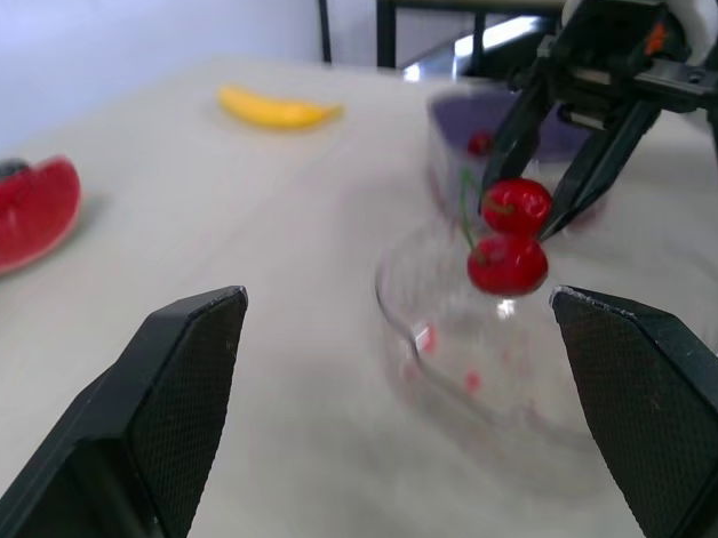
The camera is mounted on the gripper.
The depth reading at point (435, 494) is 23 cm.
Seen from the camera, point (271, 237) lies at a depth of 39 cm.
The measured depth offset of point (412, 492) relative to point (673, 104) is 4 cm.
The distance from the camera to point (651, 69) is 19 cm.
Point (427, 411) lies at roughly 26 cm from the camera.
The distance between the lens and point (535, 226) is 19 cm.
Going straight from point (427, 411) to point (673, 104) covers 19 cm.
